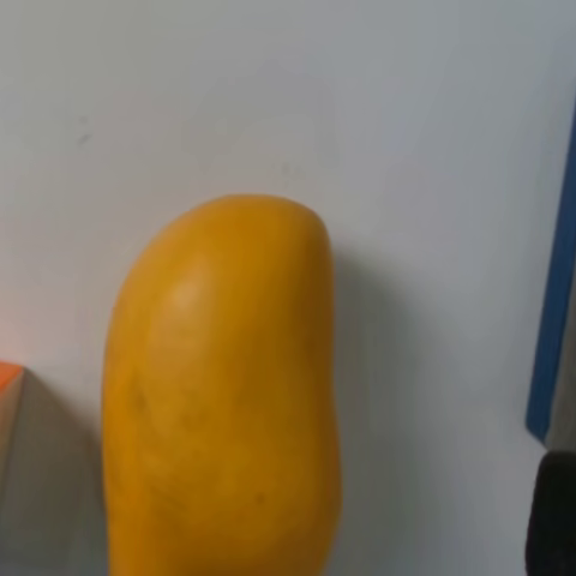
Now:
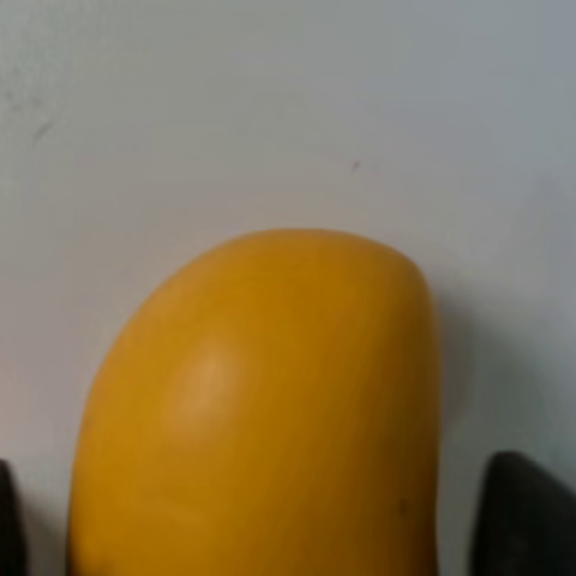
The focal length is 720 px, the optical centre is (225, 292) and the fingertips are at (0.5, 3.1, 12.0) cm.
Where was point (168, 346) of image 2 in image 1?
[171, 256]
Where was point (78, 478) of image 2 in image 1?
[112, 339]
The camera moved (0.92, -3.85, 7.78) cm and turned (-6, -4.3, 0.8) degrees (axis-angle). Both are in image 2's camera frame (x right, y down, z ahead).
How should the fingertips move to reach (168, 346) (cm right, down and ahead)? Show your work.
Match in image 1: (171, 256)
Lens distortion: small
Corrected for the turn = (171, 256) rotated by (6, 4.3, -0.8) degrees = (224, 180)
Shift in y = 180 - 346 = -166 px
Pixels from centre = 180 - 292 = -112 px
Depth = (focal length * move down - pixels from centre * move ahead) / shift = (720 * (-3.85) - (-112) * 7.78) / (-166) = (-2772 - (-871.36)) / (-166) = -1900.64 / (-166) = 11.4 cm
Right of the camera = (x - centre x) * depth / focal length = (168 - 225) * 11.4 / 720 = -0.9 cm
Down from the camera = (y - centre y) * depth / focal length = (346 - 292) * 11.4 / 720 = 0.9 cm
From the fingertips = (right, down, depth) - fingertips = (-0.9, 0.9, 11.4) - (0.5, 3.1, 12.0) = (-1.4, -2.2, -0.6) cm
If I closed now, would that point be between the fingertips? no
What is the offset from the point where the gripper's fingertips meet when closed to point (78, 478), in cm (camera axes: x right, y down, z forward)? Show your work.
Match in image 1: (112, 339)
Lens distortion: small
Corrected for the turn = (112, 339) rotated by (6, 4.3, -0.8) degrees = (167, 265)
Shift in y = 265 - 478 = -213 px
Pixels from centre = 265 - 292 = -27 px
Depth = (focal length * move down - pixels from centre * move ahead) / shift = (720 * (-3.85) - (-27) * 7.78) / (-213) = (-2772 - (-210.06)) / (-213) = -2561.94 / (-213) = 12.0 cm
Right of the camera = (x - centre x) * depth / focal length = (78 - 225) * 12.0 / 720 = -2.5 cm
Down from the camera = (y - centre y) * depth / focal length = (478 - 292) * 12.0 / 720 = 3.1 cm
From the fingertips = (right, down, depth) - fingertips = (-2.5, 3.1, 12.0) - (0.5, 3.1, 12.0) = (-3.0, 0.0, 0.0) cm
If I closed now, would that point be between the fingertips? maybe
